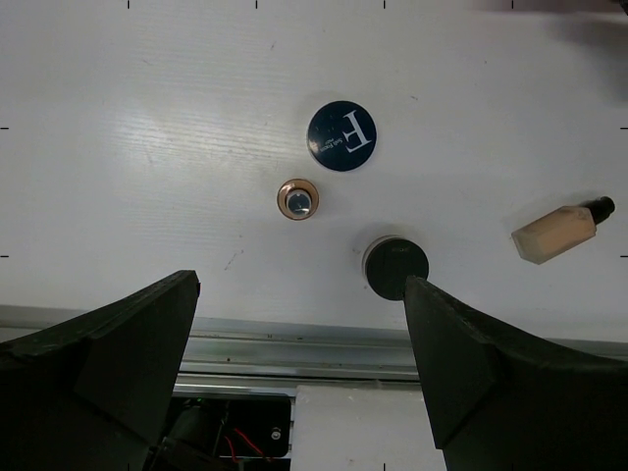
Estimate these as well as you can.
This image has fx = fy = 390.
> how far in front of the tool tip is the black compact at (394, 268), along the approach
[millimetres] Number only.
134
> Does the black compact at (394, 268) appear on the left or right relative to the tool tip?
right
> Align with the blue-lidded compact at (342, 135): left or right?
right
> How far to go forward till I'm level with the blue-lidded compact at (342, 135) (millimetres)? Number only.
212
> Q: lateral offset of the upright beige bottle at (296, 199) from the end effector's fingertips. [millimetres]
8 to the left
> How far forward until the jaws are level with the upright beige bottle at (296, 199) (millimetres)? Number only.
124
